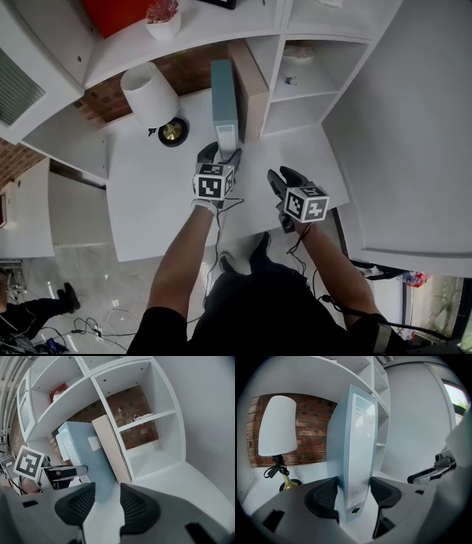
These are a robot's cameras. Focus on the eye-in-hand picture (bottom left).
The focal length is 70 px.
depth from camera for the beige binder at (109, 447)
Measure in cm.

26.0 centimetres

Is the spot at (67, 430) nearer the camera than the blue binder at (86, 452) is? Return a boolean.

true

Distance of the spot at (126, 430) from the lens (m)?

0.546 metres

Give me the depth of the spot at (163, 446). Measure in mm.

448 millimetres

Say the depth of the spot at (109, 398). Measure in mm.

463 millimetres

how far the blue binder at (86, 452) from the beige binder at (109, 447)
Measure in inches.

3.4 inches

